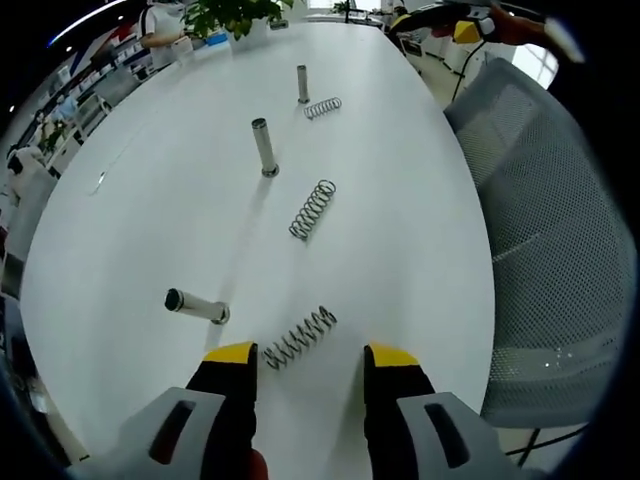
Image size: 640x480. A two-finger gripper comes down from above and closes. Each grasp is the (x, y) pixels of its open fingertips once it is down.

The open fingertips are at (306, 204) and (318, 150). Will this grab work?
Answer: No

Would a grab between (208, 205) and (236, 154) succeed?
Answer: No

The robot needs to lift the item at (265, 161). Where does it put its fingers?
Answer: [[237, 170], [290, 133]]

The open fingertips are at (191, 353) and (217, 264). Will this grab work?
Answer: Yes

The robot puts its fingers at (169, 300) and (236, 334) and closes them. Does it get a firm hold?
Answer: Yes

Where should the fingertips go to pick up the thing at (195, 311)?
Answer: [[189, 346], [215, 270]]

